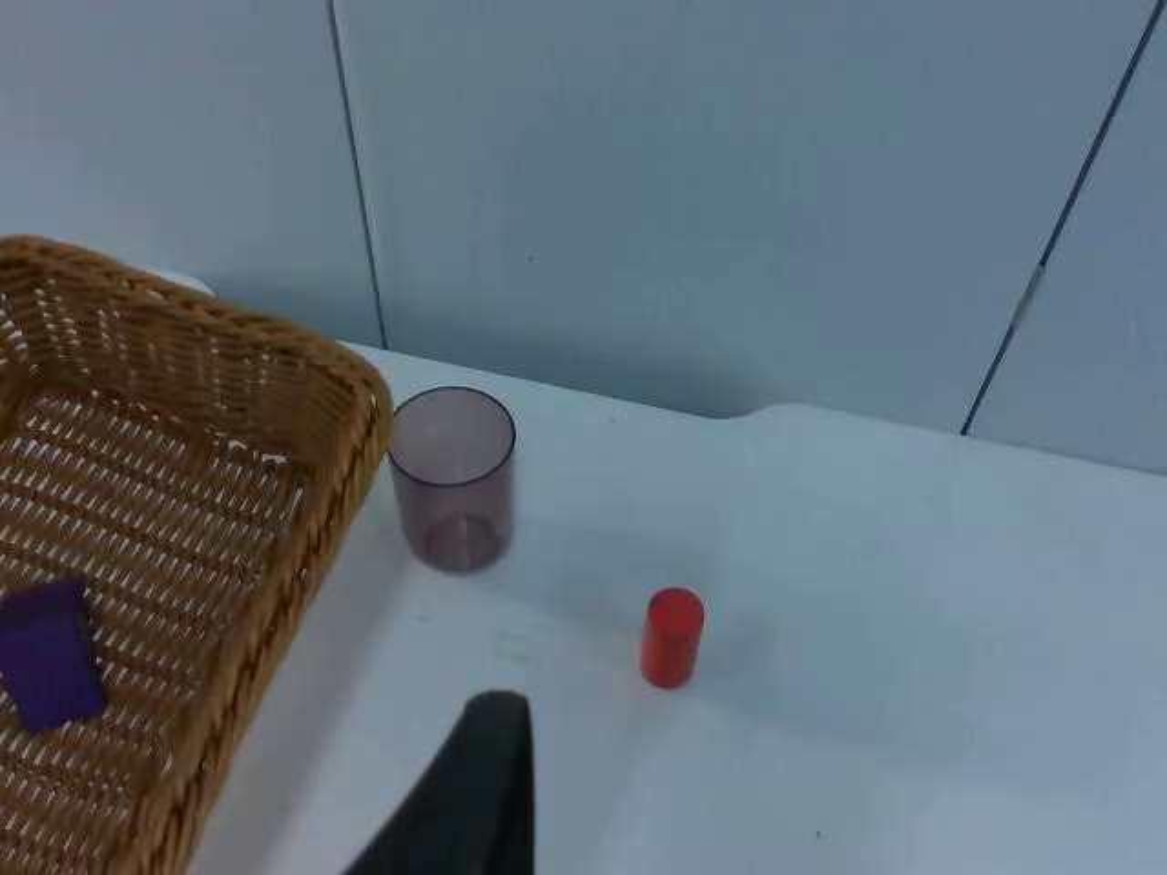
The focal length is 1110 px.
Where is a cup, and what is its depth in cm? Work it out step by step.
Location: (451, 451)
Edge pixels: (453, 387), (453, 571)
Span in pixels = 571 - 387 = 184 px
Physical span ≈ 10.8 cm
Distance from the camera = focal length × physical span / span in pixels = 1110 × 10.8 / 184 = 65.2 cm
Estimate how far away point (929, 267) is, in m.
0.640
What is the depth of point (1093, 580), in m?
0.667
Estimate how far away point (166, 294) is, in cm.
53.7
